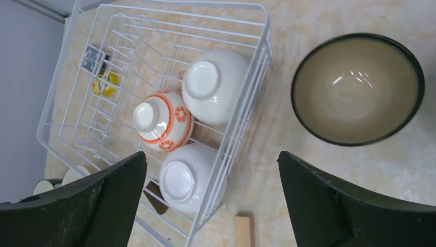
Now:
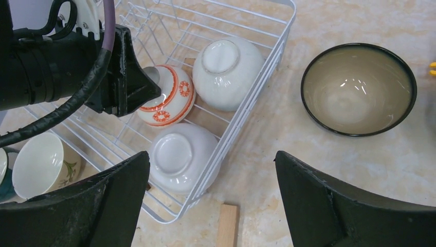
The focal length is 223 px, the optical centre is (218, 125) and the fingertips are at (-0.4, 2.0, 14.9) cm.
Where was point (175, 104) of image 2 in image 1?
[175, 131]
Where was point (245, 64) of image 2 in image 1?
[228, 81]
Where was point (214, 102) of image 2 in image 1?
[209, 121]
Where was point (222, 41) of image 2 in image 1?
[201, 62]
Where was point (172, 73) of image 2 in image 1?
[165, 102]
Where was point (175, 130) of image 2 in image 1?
[176, 157]
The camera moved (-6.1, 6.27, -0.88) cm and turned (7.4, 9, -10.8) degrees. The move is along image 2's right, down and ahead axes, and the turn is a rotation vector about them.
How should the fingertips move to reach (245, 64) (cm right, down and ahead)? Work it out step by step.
Match in image 1: (228, 81)
Lens distortion: small
Corrected for the turn = (228, 81) rotated by (-7.4, -9, 10.8) degrees = (198, 109)
Parallax in x = 198 - 245 = -47 px
Pixels from centre = 198 - 218 = -20 px
Depth = (focal length * move right - pixels from centre * move ahead) / parallax = (223 * (-6.1) - (-20) * (-0.88)) / (-47) = (-1360.3 - 17.6) / (-47) = -1377.9 / (-47) = 29.3 cm
Right of the camera = (x - centre x) * depth / focal length = (245 - 218) * 29.3 / 223 = 3.5 cm
Down from the camera = (y - centre y) * depth / focal length = (64 - 125) * 29.3 / 223 = -8.0 cm
From the fingertips = (right, down, depth) - fingertips = (3.5, -8.0, 29.3) - (-0.4, 2.0, 14.9) = (3.9, -10.0, 14.4) cm
Between the fingers? no
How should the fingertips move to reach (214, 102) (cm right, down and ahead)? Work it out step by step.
Match in image 1: (209, 121)
Lens distortion: small
Corrected for the turn = (209, 121) rotated by (-7.4, -9, 10.8) degrees = (172, 145)
Parallax in y = 145 - 102 = 43 px
Pixels from centre = 145 - 125 = 20 px
Depth = (focal length * move down - pixels from centre * move ahead) / parallax = (223 * 6.27 - 20 * (-0.88)) / 43 = (1398.21 - (-17.6)) / 43 = 1415.81 / 43 = 32.9 cm
Right of the camera = (x - centre x) * depth / focal length = (214 - 218) * 32.9 / 223 = -0.6 cm
Down from the camera = (y - centre y) * depth / focal length = (102 - 125) * 32.9 / 223 = -3.4 cm
From the fingertips = (right, down, depth) - fingertips = (-0.6, -3.4, 32.9) - (-0.4, 2.0, 14.9) = (-0.2, -5.4, 18.0) cm
Between the fingers? no
